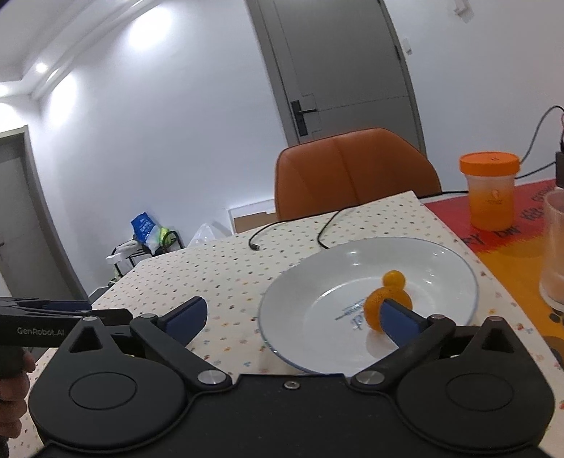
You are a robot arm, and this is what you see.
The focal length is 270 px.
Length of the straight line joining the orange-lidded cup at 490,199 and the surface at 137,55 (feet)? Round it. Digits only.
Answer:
7
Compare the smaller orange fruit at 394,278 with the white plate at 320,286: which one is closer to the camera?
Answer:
smaller orange fruit
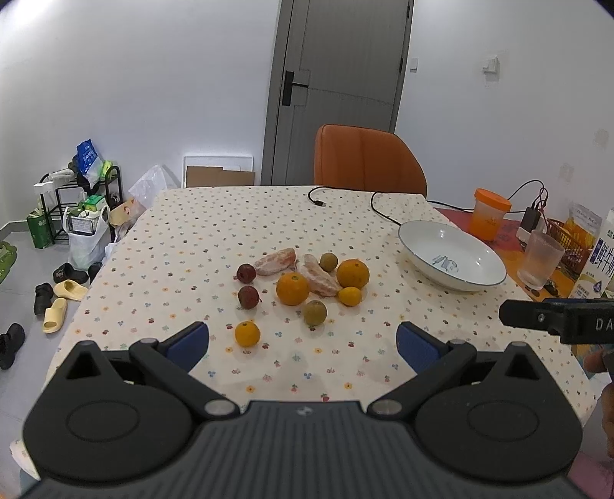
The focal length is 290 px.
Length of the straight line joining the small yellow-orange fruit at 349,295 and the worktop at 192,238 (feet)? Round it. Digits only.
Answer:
1
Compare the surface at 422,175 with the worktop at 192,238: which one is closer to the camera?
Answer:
worktop at 192,238
